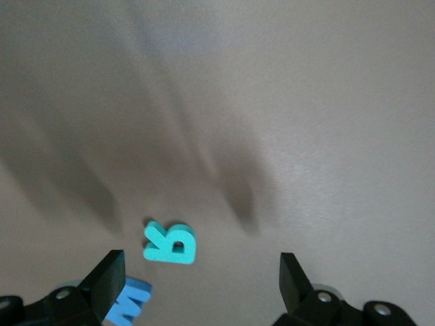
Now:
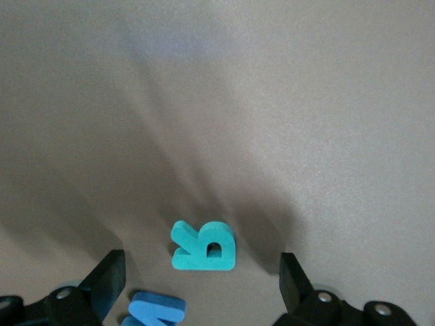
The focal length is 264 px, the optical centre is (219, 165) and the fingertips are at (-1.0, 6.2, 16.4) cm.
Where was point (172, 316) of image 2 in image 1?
[140, 296]
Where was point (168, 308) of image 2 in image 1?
[138, 289]
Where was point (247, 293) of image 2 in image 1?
[202, 282]
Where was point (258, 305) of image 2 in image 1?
[211, 292]
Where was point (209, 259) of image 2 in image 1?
[174, 254]
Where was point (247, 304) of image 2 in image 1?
[202, 291]
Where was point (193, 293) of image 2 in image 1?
[158, 279]
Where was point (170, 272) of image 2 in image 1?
[142, 261]
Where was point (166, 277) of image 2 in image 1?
[138, 265]
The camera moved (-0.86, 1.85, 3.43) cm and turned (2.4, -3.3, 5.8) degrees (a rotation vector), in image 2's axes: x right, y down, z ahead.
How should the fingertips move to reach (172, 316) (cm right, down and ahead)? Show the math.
In image 1: (140, 296)
Lens distortion: small
Corrected for the turn = (140, 296) rotated by (-2.4, 3.3, -5.8) degrees = (169, 315)
Disparity in x = 169 − 172 = -3 px, too small to triangulate
Depth ≈ 14.8 cm
Right of the camera = (x − centre x) × depth ÷ focal length = (172 − 219) × 14.8 ÷ 264 = -2.6 cm
Down from the camera = (y − centre y) × depth ÷ focal length = (316 − 165) × 14.8 ÷ 264 = 8.5 cm
Offset = (right, down, depth) − fingertips = (-2.6, 8.5, 14.8) − (-1.0, 6.2, 16.4) = (-1.6, 2.3, -1.6) cm
Would the fingertips close on that exact spot? no
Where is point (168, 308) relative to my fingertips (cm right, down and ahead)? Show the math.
In image 1: (138, 289)
Lens distortion: small
Corrected for the turn = (138, 289) rotated by (-2.4, 3.3, -5.8) degrees = (166, 308)
Disparity in x = 166 − 168 = -2 px, too small to triangulate
Depth ≈ 14.8 cm
Right of the camera = (x − centre x) × depth ÷ focal length = (168 − 219) × 14.8 ÷ 264 = -2.9 cm
Down from the camera = (y − centre y) × depth ÷ focal length = (308 − 165) × 14.8 ÷ 264 = 8.0 cm
Offset = (right, down, depth) − fingertips = (-2.9, 8.0, 14.8) − (-1.0, 6.2, 16.4) = (-1.9, 1.8, -1.6) cm
Would the fingertips close on that exact spot? maybe
